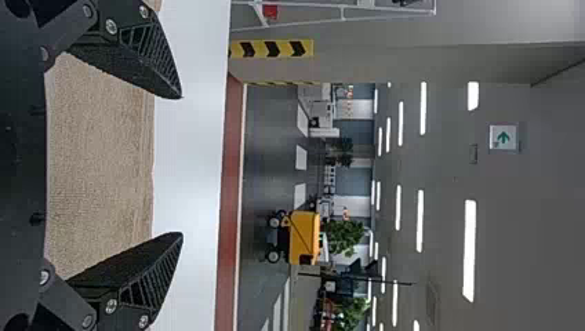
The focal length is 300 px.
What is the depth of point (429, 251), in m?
5.499
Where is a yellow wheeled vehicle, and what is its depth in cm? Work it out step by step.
Pixel: (297, 225)
Endpoints: (293, 211), (293, 264)
Size in the image = 264 - 211 = 53 px
Physical size ≈ 73.6 cm
Distance = focal length · physical size / size in the image = 300 · 73.6 / 53 = 416.6 cm
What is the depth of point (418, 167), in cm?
657.0
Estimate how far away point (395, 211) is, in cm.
902.5
